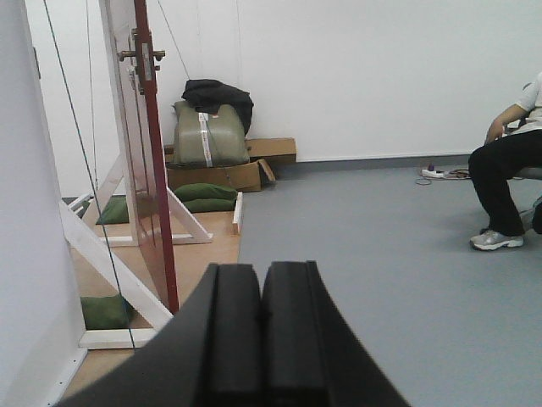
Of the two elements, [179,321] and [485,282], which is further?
[485,282]

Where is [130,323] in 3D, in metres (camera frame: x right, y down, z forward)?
(-0.532, 0.564, 1.718)

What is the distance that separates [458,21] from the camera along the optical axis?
3632 millimetres

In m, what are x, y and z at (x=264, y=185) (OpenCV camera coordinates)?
(0.026, 0.004, 3.651)

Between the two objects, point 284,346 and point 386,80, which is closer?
point 284,346

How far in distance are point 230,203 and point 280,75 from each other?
4.609 feet

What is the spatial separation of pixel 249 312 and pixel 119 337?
1663mm

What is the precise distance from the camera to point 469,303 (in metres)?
1.794

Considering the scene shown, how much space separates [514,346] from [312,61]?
9.197 feet

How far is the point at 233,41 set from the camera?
3.683 m

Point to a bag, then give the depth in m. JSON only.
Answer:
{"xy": [207, 136], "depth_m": 3.372}

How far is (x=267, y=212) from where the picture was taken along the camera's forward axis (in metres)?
2.996

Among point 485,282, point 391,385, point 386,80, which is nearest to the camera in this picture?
point 391,385

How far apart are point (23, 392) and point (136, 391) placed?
139.9 centimetres

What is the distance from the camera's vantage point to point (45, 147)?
4.529ft

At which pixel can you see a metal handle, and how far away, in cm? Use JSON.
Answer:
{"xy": [127, 54], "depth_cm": 145.4}

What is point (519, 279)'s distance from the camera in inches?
77.57

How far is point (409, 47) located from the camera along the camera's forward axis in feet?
12.095

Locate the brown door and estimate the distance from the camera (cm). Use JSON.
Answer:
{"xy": [150, 170], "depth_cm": 162.6}

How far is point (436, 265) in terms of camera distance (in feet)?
6.980
